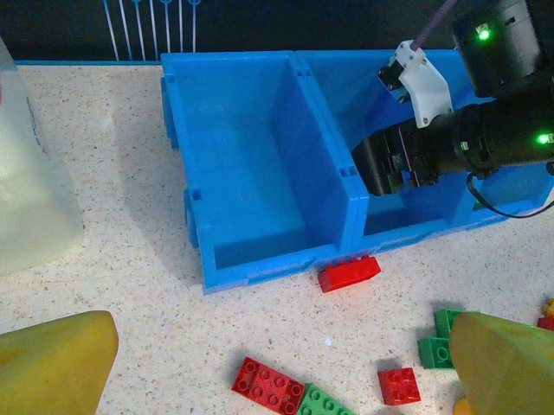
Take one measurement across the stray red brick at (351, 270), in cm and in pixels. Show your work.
Physical span ≈ 7.1 cm
Opposite edges: (318, 281), (377, 263)
Apparent span = √((377 - 318)² + (281 - 263)²) = 62 px
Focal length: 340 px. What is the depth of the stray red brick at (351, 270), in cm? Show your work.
Depth = focal length · physical span / apparent span = 340 · 7.1 / 62 = 38.9 cm
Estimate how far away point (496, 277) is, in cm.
44.9
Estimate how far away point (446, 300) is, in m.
0.416
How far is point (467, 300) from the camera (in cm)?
42.2
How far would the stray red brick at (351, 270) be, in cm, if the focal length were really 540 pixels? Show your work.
Depth = focal length · physical span / apparent span = 540 · 7.1 / 62 = 61.8 cm
